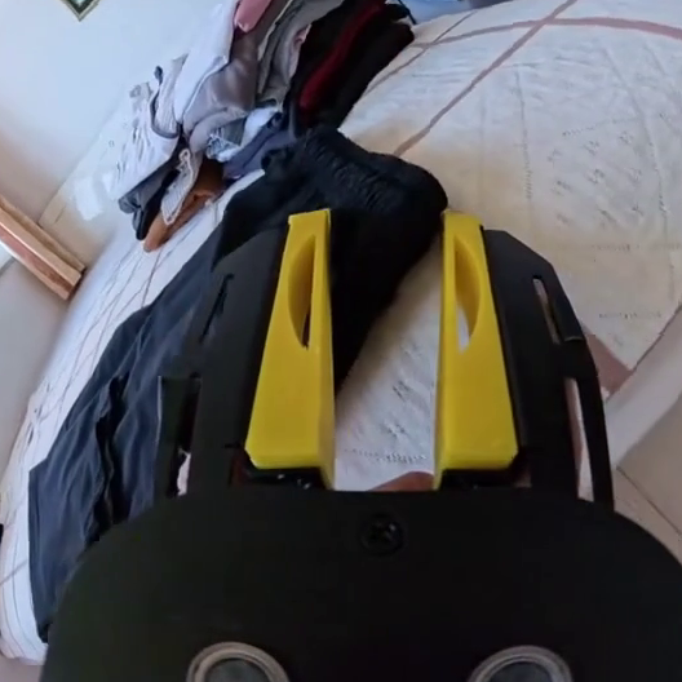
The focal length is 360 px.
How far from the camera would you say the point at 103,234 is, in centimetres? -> Maybe 242.0 centimetres.
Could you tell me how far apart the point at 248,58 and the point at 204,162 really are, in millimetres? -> It comes to 373 millimetres.
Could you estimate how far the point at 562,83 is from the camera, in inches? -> It's 7.4 inches away.
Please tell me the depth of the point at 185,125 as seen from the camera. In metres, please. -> It's roughly 0.604 metres from the lens.
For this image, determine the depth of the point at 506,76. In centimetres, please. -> The point at 506,76 sits about 23.6 centimetres away.
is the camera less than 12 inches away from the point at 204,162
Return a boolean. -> false
